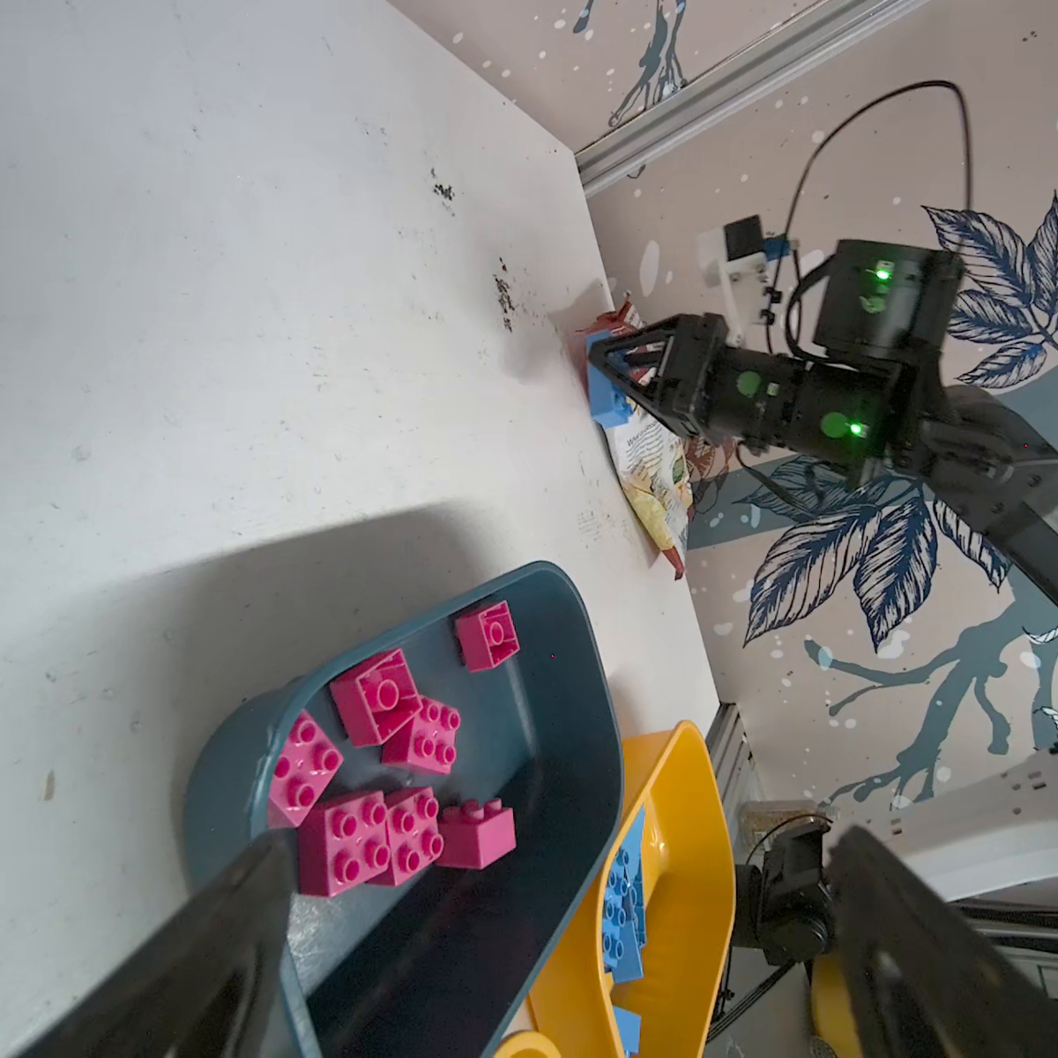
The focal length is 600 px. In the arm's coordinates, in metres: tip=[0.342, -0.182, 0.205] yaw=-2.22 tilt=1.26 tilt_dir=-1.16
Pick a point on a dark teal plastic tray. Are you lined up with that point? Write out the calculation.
Dark teal plastic tray: pixel (418, 964)
Spot straight below the gripper: (30, 873)
Error right in the picture ≈ 0.166 m
Error up in the picture ≈ -0.036 m
Picture right, in the arm's axes = (cos(yaw), sin(yaw)) = (cos(-2.22), sin(-2.22)) = (-0.605, -0.797)
Picture up, in the arm's axes = (-sin(yaw), cos(yaw)) = (0.797, -0.605)
Move = error right · picture right + error up · picture up = 0.166 · (-0.605, -0.797) + (-0.036) · (0.797, -0.605) = (-0.129, -0.111) m
New position = tip + move = (0.342, -0.182) + (-0.129, -0.111) = (0.213, -0.293) m
Length of the move = √((-0.129)² + (-0.111)²) = 0.170 m
Lined up (within 0.02 m)? 0.170 ≥ 0.02, so no
